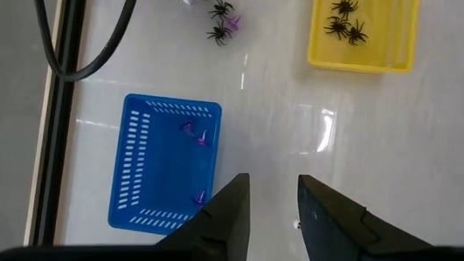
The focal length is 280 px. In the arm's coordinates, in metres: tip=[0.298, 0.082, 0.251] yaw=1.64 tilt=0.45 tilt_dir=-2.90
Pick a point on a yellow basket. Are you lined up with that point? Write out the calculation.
Yellow basket: at (405, 30)
Spot straight below the gripper: (274, 170)
Error right in the image ≈ 0.150 m
Error up in the image ≈ 0.158 m
Image right, in the arm's axes = (cos(yaw), sin(yaw)) = (cos(1.64), sin(1.64)) = (-0.069, 0.998)
Image up, in the arm's axes = (-sin(yaw), cos(yaw)) = (-0.998, -0.069)
Move = error right × image right + error up × image up = 0.150 × (-0.069, 0.998) + 0.158 × (-0.998, -0.069) = (-0.168, 0.139) m
Goal = tip + move = (0.298, 0.082) + (-0.168, 0.139) = (0.130, 0.221) m
Distance to move = √((-0.168)² + 0.139²) = 0.218 m
Lined up (within 0.02 m)? 0.218 ≥ 0.02, so no
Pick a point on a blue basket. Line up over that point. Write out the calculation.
Blue basket: at (137, 169)
Spot straight below the gripper: (274, 170)
Error right in the image ≈ -0.172 m
Error up in the image ≈ 0.003 m
Image right, in the arm's axes = (cos(yaw), sin(yaw)) = (cos(1.64), sin(1.64)) = (-0.069, 0.998)
Image up, in the arm's axes = (-sin(yaw), cos(yaw)) = (-0.998, -0.069)
Move = error right × image right + error up × image up = -0.172 × (-0.069, 0.998) + 0.003 × (-0.998, -0.069) = (0.009, -0.172) m
Goal = tip + move = (0.298, 0.082) + (0.009, -0.172) = (0.307, -0.090) m
Distance to move = √(0.009² + (-0.172)²) = 0.172 m
Already lined up (within 0.02 m)? 0.172 ≥ 0.02, so no
